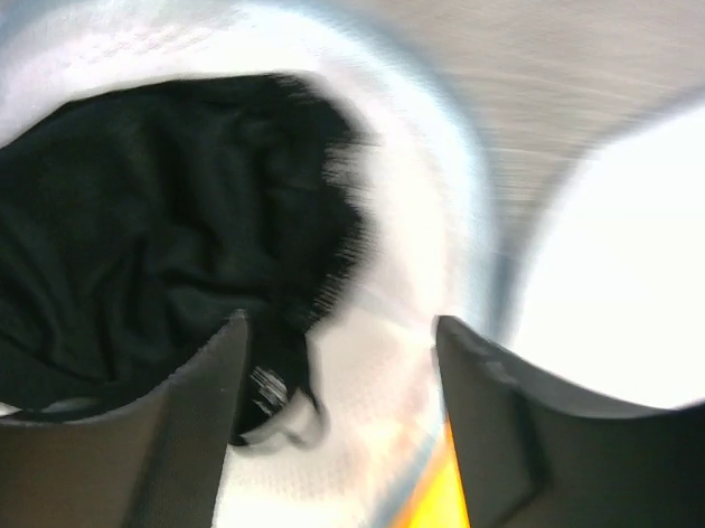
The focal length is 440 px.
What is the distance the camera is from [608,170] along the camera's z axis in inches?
12.83

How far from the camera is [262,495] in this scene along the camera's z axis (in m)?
0.26

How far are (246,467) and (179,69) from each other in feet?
0.69

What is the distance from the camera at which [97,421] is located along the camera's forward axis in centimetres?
5.8

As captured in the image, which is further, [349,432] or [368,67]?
[349,432]

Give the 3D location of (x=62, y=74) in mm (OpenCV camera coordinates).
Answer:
(-115, -75, 172)

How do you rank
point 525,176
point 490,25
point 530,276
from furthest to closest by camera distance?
1. point 530,276
2. point 525,176
3. point 490,25

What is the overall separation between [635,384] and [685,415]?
1.458 feet

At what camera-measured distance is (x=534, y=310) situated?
32.7 centimetres

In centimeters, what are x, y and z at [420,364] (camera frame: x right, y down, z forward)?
(4.5, 6.6, 28.9)

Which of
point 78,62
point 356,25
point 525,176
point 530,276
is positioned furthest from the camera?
point 530,276

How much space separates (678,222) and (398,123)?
300 millimetres

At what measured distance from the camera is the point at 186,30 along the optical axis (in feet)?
0.61

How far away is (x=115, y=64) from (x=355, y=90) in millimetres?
109

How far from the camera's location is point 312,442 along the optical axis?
266 millimetres

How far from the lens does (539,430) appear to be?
69 millimetres

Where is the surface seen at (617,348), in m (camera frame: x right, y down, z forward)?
(0.235, 0.075, 0.386)

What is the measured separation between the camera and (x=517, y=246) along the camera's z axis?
303 mm

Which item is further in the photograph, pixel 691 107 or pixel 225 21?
pixel 691 107

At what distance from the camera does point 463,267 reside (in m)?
0.29

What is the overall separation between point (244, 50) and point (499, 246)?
19.7 centimetres

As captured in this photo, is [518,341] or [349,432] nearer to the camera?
[349,432]

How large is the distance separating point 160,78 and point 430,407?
0.24 metres
